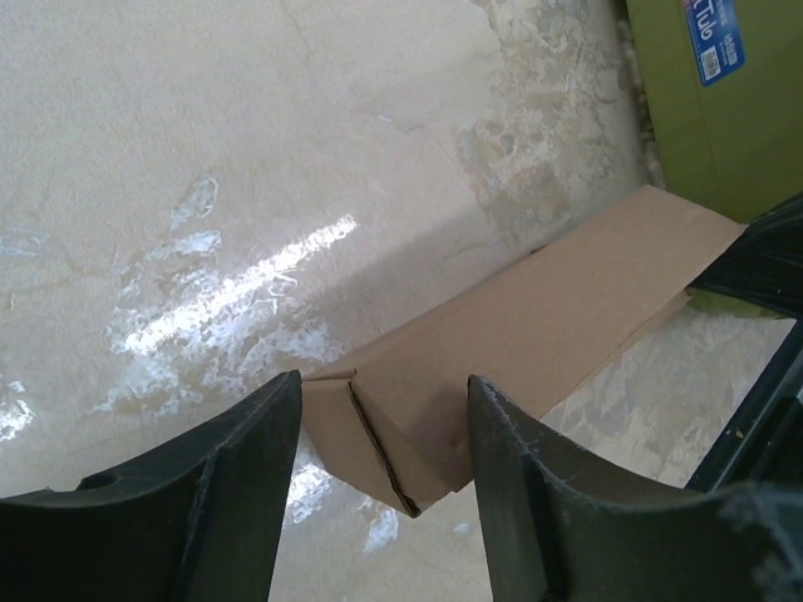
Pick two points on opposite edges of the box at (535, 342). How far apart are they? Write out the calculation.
True size ≈ 21.2 cm
Edge pixels: (326, 468), (734, 223)
Apparent size = √((734 − 326)² + (468 − 223)²) = 476 px
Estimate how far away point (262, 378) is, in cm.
23.4
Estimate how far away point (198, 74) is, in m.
0.242
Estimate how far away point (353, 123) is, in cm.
27.6
